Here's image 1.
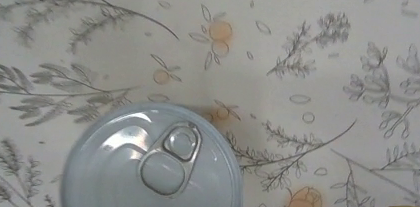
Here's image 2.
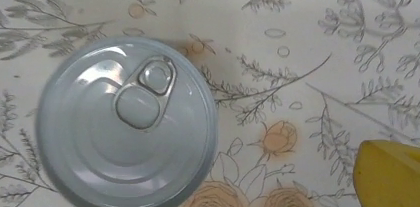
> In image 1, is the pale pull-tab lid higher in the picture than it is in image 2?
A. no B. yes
A
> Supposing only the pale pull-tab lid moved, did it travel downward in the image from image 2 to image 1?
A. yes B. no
A
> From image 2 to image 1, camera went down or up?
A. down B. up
B
